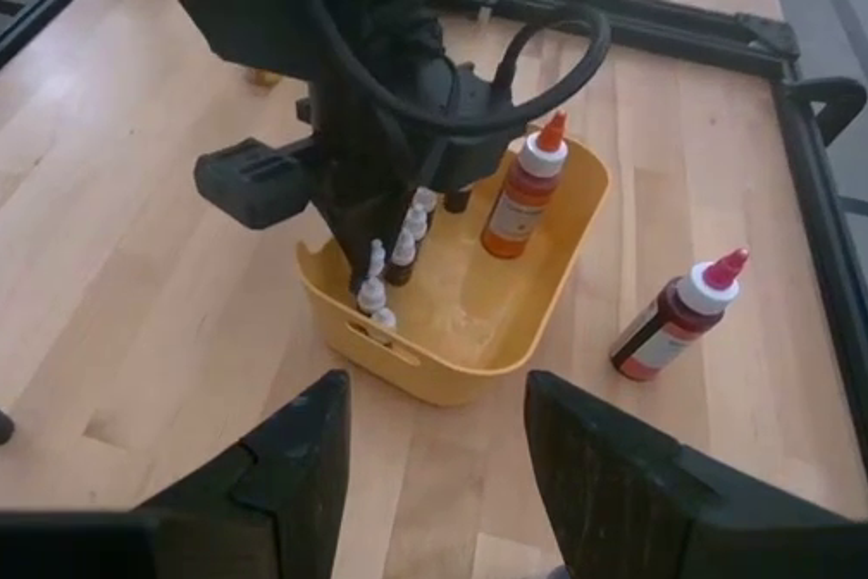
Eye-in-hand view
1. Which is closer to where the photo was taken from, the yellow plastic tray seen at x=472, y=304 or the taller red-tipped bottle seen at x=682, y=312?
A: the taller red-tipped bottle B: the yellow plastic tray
A: the taller red-tipped bottle
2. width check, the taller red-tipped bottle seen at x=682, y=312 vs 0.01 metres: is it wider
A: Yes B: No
A: Yes
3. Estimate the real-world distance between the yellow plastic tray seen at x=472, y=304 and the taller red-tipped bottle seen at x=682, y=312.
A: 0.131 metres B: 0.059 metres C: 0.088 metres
A: 0.131 metres
